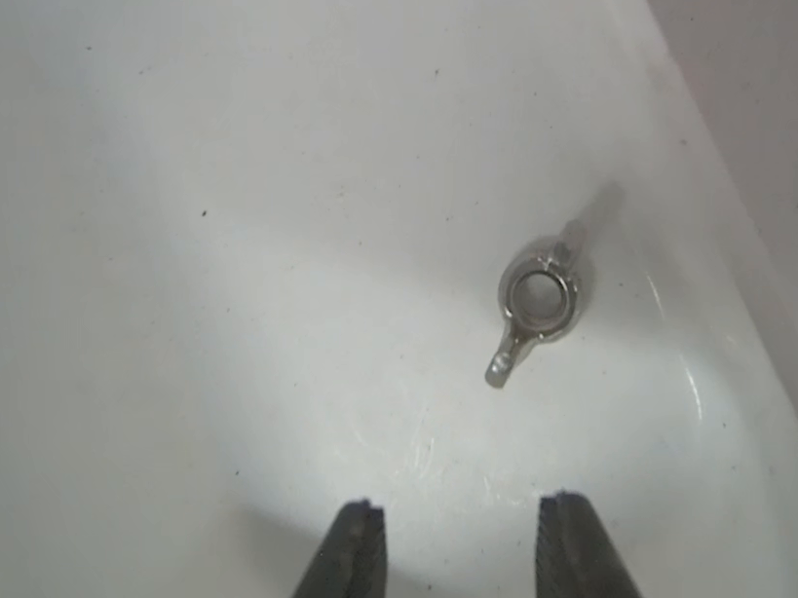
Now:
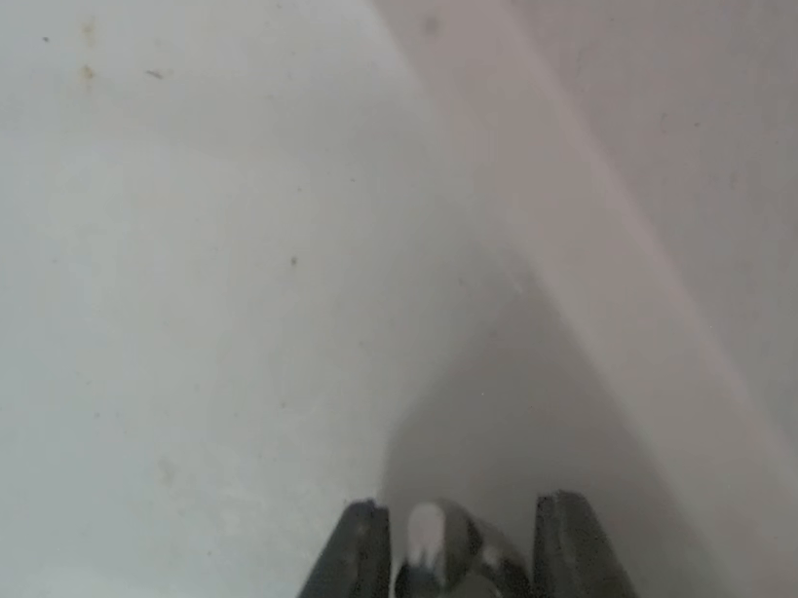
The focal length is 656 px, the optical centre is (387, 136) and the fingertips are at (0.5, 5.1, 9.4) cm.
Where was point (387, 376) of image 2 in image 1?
[482, 144]
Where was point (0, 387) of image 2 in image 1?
[243, 131]
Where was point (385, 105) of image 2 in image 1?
out of view
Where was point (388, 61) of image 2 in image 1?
out of view
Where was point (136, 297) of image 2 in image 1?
[333, 84]
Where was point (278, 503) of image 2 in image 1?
[407, 216]
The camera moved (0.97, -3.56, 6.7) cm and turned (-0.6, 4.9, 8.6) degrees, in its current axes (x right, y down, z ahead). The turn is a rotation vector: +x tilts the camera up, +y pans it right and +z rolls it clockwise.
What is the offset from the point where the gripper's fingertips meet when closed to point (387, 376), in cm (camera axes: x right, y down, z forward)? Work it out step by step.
Match in image 1: (482, 144)
Lens distortion: small
With the camera's turn undone = (482, 144) rotated by (0.6, -4.9, -8.6) degrees = (425, 127)
Shift in y = 127 − 376 = -249 px
Pixels from centre = 127 − 136 = -9 px
Depth = (focal length × move down − pixels from centre × move ahead) / shift = (656 × (-3.56) − (-9) × 6.7) / (-249) = (-2335.36 − (-60.3)) / (-249) = -2275.06 / (-249) = 9.1 cm
Right of the camera ≈ 0.0 cm
Down from the camera ≈ 3.1 cm
From the fingertips = (right, down, depth) − fingertips = (0.0, 3.1, 9.1) − (0.5, 5.1, 9.4) = (-0.5, -2.0, -0.3) cm
Is that point where the fingertips would close? no
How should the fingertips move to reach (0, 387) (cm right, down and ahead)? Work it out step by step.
Match in image 1: (243, 131)
Lens distortion: small
With the camera's turn undone = (243, 131) rotated by (0.6, -4.9, -8.6) degrees = (184, 150)
Shift in y = 150 − 387 = -237 px
Pixels from centre = 150 − 136 = 14 px
Depth = (focal length × move down − pixels from centre × move ahead) / shift = (656 × (-3.56) − 14 × 6.7) / (-237) = (-2335.36 − 93.8) / (-237) = -2429.16 / (-237) = 10.2 cm
Right of the camera ≈ -6.0 cm
Down from the camera ≈ 3.7 cm
From the fingertips = (right, down, depth) − fingertips = (-6.0, 3.7, 10.2) − (0.5, 5.1, 9.4) = (-6.5, -1.4, 0.8) cm
Is that point where the fingertips would close? no
